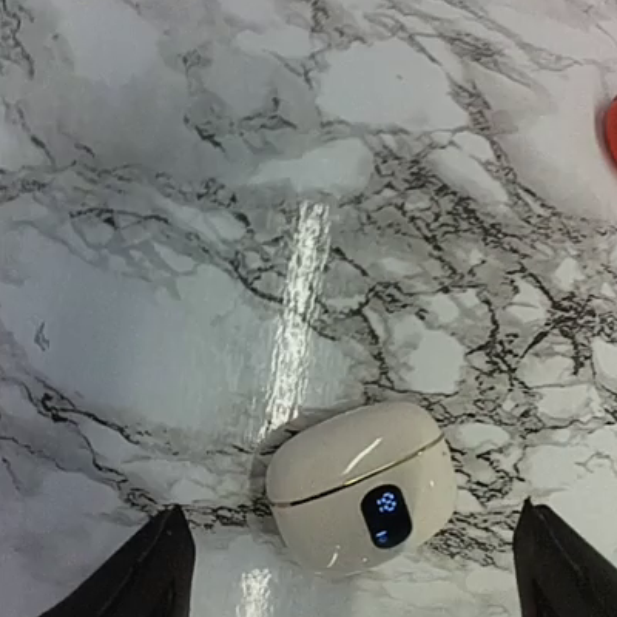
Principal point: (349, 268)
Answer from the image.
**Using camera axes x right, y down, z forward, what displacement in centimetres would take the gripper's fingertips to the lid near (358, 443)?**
[0.2, -0.6, 4.2]

